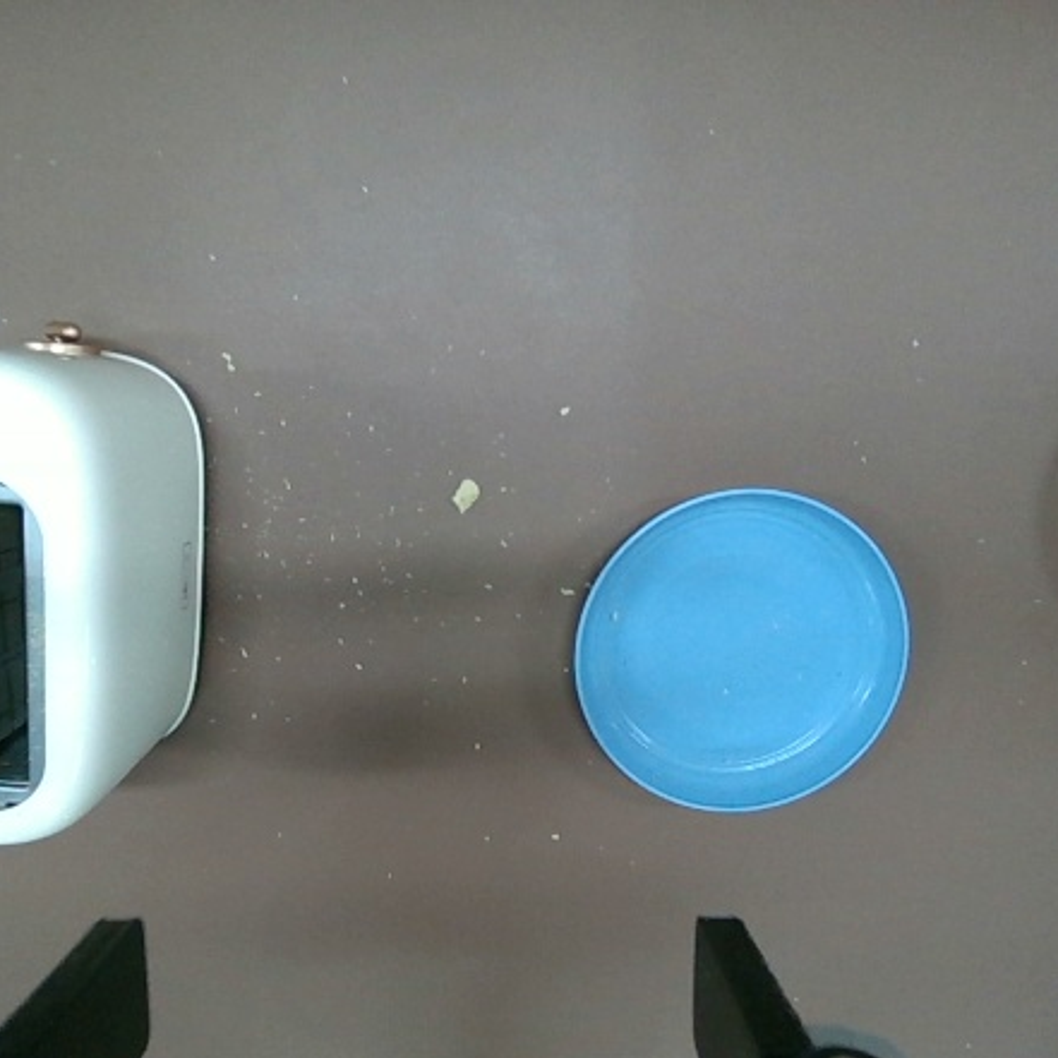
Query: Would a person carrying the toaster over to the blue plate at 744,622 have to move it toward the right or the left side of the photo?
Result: right
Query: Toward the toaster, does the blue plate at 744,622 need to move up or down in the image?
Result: up
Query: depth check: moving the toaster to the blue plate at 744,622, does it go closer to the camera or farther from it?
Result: farther
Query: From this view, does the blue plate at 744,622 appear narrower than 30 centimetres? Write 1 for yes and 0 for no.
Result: 1
